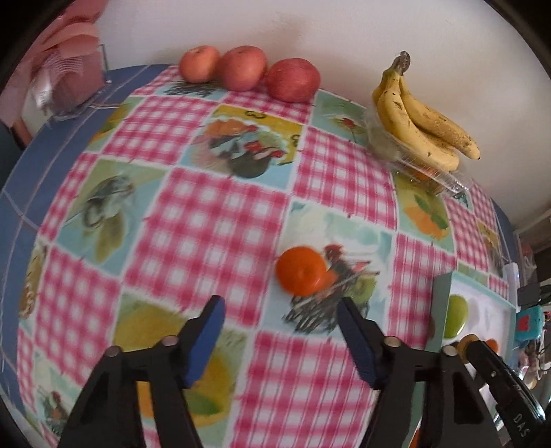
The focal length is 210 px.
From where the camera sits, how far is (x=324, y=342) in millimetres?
162

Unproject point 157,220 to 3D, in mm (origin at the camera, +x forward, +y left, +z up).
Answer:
(168, 110, 20)

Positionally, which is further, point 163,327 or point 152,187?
point 152,187

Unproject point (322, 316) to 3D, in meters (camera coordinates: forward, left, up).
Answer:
(0.169, -0.037, -0.063)

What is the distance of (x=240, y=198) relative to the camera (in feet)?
0.620

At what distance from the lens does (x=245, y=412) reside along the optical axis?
12.9 centimetres

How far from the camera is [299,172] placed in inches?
8.24

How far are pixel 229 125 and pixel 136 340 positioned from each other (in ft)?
0.793

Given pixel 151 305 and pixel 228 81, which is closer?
pixel 151 305

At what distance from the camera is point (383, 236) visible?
20.4 centimetres

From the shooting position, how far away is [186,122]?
207 millimetres

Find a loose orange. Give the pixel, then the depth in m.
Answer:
[302, 271], 0.148 m

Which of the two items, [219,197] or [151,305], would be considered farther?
[219,197]

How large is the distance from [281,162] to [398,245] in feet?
0.507

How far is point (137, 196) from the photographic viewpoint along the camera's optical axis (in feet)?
0.560

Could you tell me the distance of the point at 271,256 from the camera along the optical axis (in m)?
0.178

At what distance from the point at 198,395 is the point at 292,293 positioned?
0.115 m

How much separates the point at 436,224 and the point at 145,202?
1.138 feet
